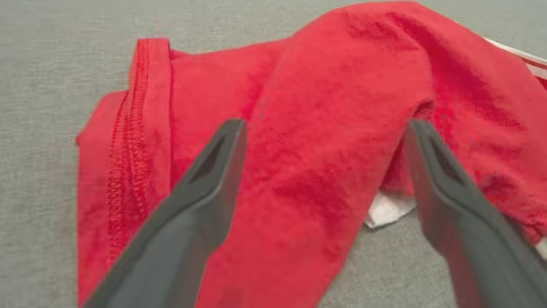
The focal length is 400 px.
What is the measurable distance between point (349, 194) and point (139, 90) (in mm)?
113

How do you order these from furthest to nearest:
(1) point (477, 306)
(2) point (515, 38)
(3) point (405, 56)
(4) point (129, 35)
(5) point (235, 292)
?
1. (2) point (515, 38)
2. (4) point (129, 35)
3. (3) point (405, 56)
4. (5) point (235, 292)
5. (1) point (477, 306)

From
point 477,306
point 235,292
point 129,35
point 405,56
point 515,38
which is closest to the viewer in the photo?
point 477,306

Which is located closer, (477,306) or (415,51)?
(477,306)

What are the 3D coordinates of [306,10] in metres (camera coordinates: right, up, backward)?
(0.032, 0.137, -0.369)

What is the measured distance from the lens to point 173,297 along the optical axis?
7.2 cm

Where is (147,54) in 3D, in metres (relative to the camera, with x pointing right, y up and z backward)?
(-0.070, 0.056, -0.226)

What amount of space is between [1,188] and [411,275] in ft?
0.626

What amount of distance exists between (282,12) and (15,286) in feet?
0.940

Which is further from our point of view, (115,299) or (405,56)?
(405,56)

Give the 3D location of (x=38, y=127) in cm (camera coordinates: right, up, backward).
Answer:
(-12.3, 1.5, -21.9)

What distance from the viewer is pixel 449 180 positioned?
0.082 meters

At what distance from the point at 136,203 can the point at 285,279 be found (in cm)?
6.7

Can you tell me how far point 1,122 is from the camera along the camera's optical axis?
0.715 feet

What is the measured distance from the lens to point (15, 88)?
0.238m

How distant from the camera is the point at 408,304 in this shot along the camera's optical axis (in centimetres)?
17.7

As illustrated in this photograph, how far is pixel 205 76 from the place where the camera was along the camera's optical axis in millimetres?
216

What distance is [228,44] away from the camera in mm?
299

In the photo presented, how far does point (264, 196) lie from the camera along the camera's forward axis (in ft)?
0.578

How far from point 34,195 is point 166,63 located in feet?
0.289

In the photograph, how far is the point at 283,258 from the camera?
169 millimetres

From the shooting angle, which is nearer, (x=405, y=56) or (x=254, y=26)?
(x=405, y=56)

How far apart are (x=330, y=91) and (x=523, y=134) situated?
106mm
